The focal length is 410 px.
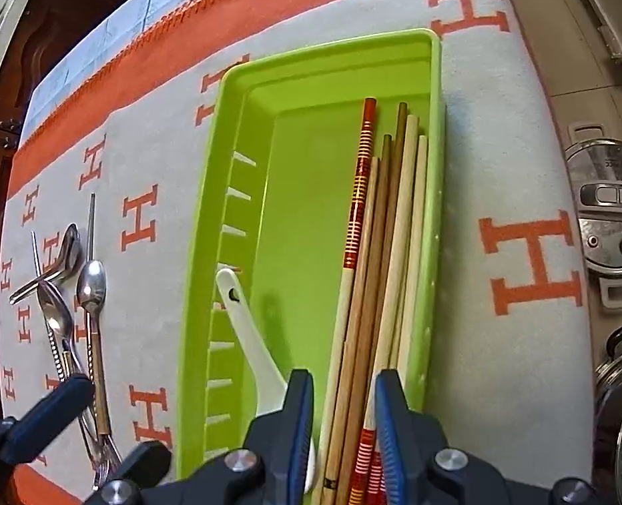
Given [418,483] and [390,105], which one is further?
[390,105]

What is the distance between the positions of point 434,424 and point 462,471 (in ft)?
0.069

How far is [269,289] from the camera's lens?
8.84 inches

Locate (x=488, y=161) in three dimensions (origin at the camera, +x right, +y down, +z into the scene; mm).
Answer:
(83, -44, 177)

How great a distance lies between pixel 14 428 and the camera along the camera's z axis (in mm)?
137

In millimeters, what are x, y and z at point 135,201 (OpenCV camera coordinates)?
(-141, -42, 305)

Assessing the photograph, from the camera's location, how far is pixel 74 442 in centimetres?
32.2

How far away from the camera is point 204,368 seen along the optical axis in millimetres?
199

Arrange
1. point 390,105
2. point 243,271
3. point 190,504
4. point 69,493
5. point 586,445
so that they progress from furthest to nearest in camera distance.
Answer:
point 69,493
point 243,271
point 390,105
point 586,445
point 190,504

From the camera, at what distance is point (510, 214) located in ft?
0.552

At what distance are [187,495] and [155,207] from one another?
25.5cm

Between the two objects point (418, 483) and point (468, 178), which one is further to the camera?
point (468, 178)

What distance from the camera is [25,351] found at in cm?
39.9

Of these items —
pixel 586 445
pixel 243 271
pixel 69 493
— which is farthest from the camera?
pixel 69 493

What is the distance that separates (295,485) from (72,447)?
1.221 ft

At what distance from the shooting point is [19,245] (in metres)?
0.441

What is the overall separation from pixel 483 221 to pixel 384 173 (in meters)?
0.053

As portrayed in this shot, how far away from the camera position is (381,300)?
0.606 feet

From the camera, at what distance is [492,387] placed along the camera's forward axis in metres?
0.161

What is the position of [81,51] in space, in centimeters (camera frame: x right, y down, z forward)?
(-32.8, -28.6, 45.9)

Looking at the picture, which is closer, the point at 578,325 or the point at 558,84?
the point at 578,325

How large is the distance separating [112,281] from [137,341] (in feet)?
0.197

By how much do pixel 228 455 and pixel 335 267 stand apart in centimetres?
13.6
